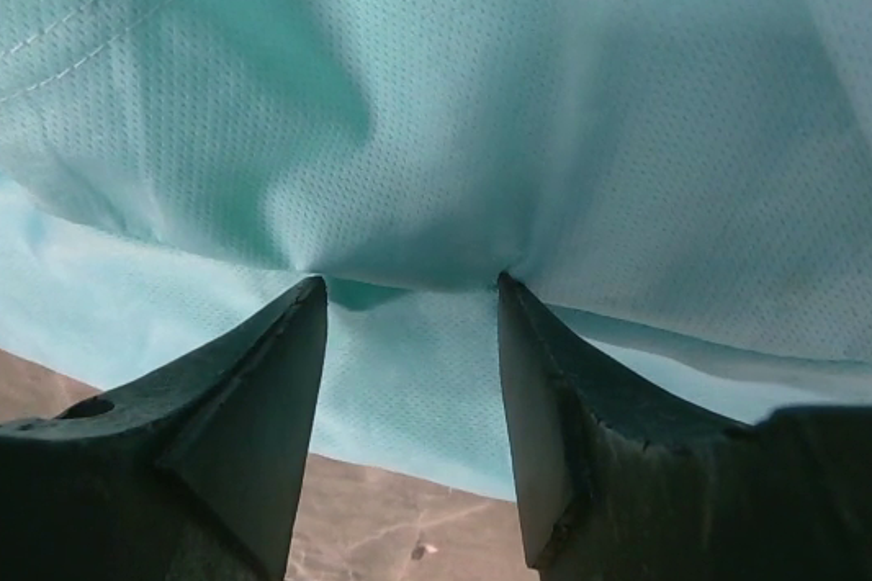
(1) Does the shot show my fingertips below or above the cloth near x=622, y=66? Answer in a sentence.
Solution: In the shot, the fingertips are below the cloth near x=622, y=66.
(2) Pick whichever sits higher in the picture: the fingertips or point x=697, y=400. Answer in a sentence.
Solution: The fingertips are higher in the picture.
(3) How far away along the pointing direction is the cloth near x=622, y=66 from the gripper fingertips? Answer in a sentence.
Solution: The forward distance from the fingertips along the tool axis to the cloth near x=622, y=66 is 0.5 inches.
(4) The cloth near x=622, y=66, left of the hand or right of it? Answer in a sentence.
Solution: To center on the cloth near x=622, y=66, the arm must translate right.
